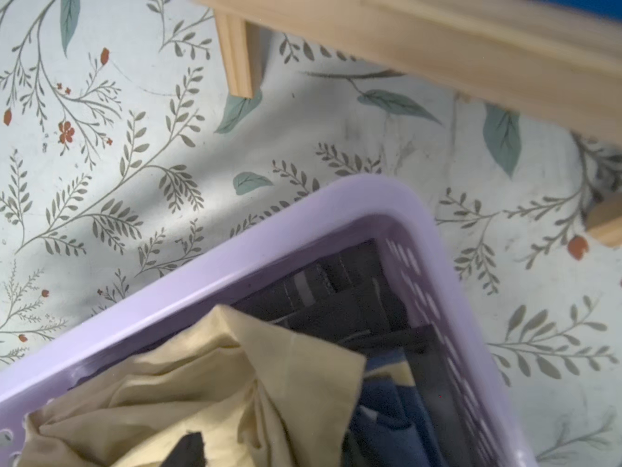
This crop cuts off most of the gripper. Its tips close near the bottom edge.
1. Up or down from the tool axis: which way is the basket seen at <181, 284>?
Go up.
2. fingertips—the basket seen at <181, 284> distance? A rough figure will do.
My estimate: 6 centimetres.
